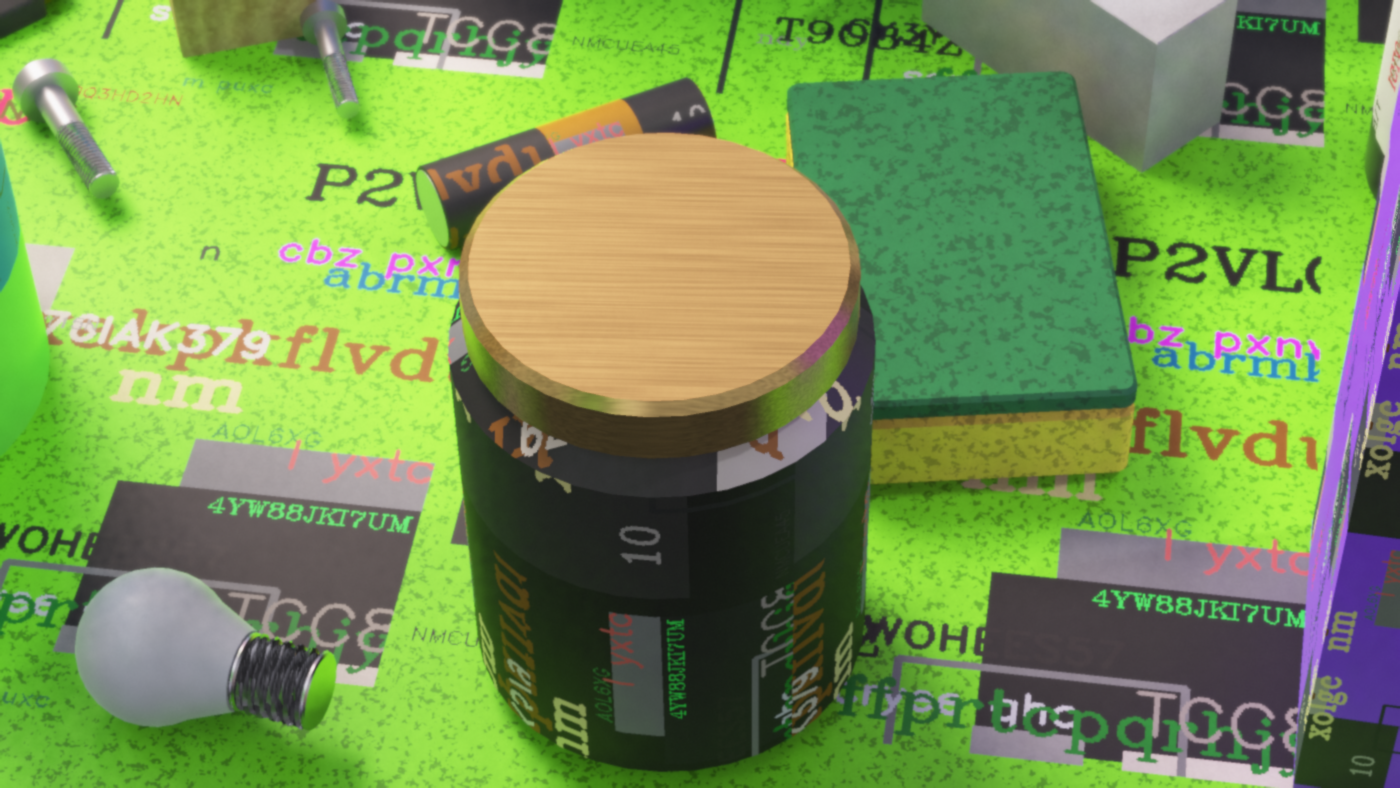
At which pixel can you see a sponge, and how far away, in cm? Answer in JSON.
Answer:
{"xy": [976, 271], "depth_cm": 69.0}

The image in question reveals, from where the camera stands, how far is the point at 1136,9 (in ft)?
2.39

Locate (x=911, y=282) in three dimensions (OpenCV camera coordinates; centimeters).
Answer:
(4.7, -2.5, 68.8)

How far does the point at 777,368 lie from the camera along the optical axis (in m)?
0.56

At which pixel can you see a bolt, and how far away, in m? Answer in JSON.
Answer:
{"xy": [327, 35], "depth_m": 0.777}

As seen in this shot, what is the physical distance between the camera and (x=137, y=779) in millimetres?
632

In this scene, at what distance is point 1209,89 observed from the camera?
2.461 ft

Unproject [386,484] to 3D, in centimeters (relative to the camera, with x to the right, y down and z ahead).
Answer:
(-6.9, 2.0, 68.6)

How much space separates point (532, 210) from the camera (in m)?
0.59

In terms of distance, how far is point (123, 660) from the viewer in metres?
0.62

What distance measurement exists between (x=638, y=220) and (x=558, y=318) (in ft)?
0.10

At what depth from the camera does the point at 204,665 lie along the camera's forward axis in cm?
62.1

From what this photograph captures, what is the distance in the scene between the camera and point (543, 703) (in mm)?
622

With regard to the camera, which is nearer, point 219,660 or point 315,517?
point 219,660

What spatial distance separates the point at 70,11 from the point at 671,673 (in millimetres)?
294

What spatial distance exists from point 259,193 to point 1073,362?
20.8cm

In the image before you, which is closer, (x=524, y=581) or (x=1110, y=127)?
(x=524, y=581)

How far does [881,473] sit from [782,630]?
0.09 meters

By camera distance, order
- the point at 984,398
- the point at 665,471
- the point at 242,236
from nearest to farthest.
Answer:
the point at 665,471
the point at 984,398
the point at 242,236
